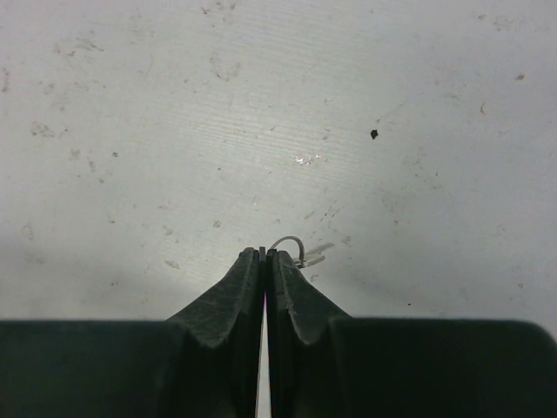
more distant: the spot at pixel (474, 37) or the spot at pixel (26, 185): the spot at pixel (26, 185)
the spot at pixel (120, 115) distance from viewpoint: 27.9cm
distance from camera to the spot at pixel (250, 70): 26.6cm
